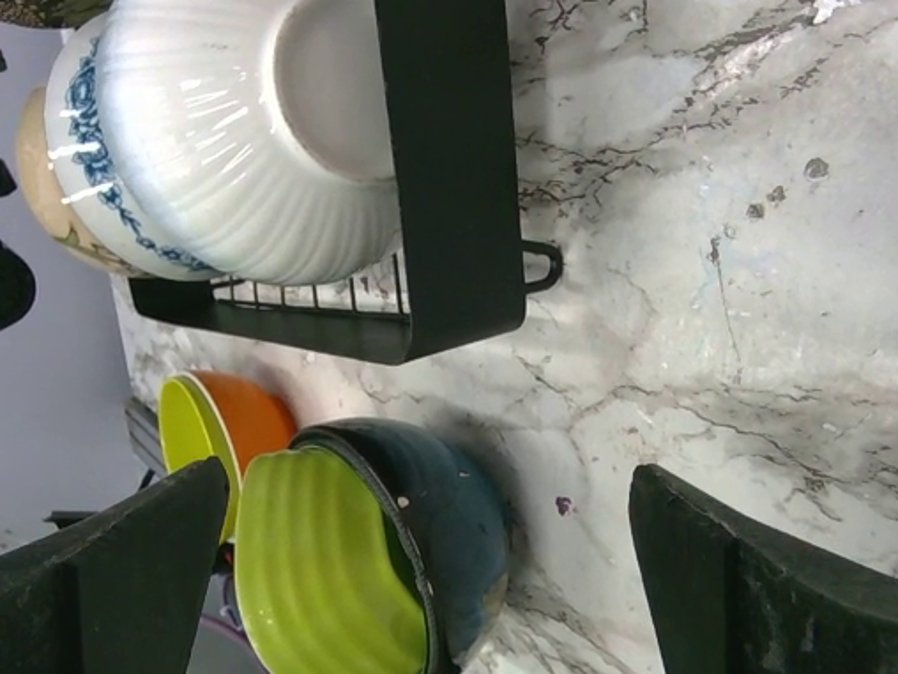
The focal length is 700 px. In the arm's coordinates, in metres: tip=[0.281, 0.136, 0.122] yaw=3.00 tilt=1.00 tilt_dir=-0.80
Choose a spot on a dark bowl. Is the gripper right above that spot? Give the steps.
Dark bowl: at (448, 515)
Spot straight below the gripper: (710, 374)
Offset right in the image ~ -0.074 m
Offset up in the image ~ -0.063 m
Image right, in the arm's axes = (cos(yaw), sin(yaw)) = (cos(3.00), sin(3.00)) = (-0.990, 0.141)
Image up, in the arm's axes = (-sin(yaw), cos(yaw)) = (-0.141, -0.990)
Move = offset right * image right + offset up * image up = -0.074 * (-0.990, 0.141) + (-0.063) * (-0.141, -0.990) = (0.082, 0.052) m
Goal = tip + move = (0.281, 0.136) + (0.082, 0.052) = (0.363, 0.188) m
Length of the move = sqrt(0.082**2 + 0.052**2) = 0.097 m
Lined up (within 0.02 m)? 0.097 >= 0.02, so no
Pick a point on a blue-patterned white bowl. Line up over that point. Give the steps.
Blue-patterned white bowl: at (98, 193)
Spot straight below the gripper: (710, 374)
Offset right in the image ~ -0.199 m
Offset up in the image ~ 0.055 m
Image right, in the arm's axes = (cos(yaw), sin(yaw)) = (cos(3.00), sin(3.00)) = (-0.990, 0.141)
Image up, in the arm's axes = (-sin(yaw), cos(yaw)) = (-0.141, -0.990)
Move = offset right * image right + offset up * image up = -0.199 * (-0.990, 0.141) + 0.055 * (-0.141, -0.990) = (0.189, -0.083) m
Goal = tip + move = (0.281, 0.136) + (0.189, -0.083) = (0.470, 0.053) m
Length of the move = sqrt(0.189**2 + (-0.083)**2) = 0.206 m
Lined up before the move (within 0.02 m)? 0.206 >= 0.02, so no
